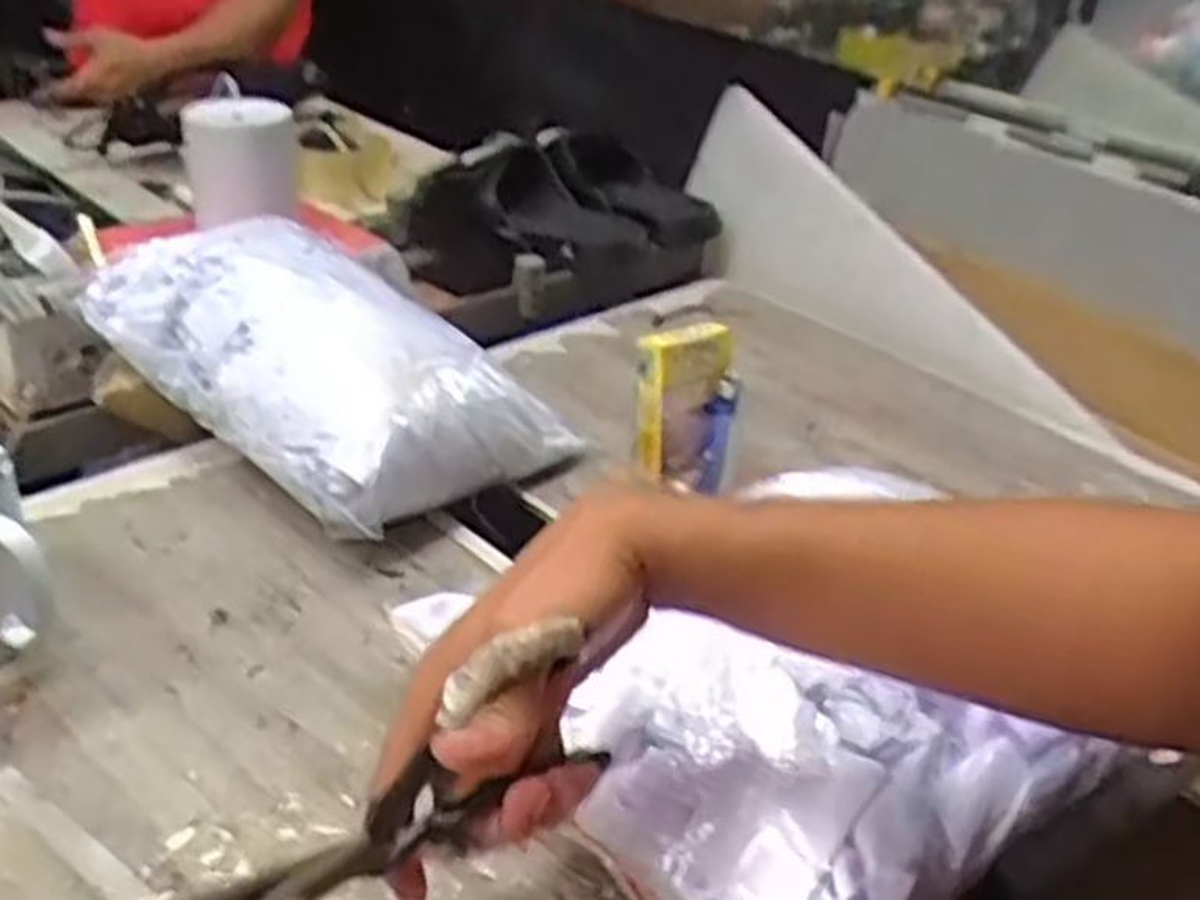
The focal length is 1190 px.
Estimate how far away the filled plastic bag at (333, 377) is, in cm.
78.7
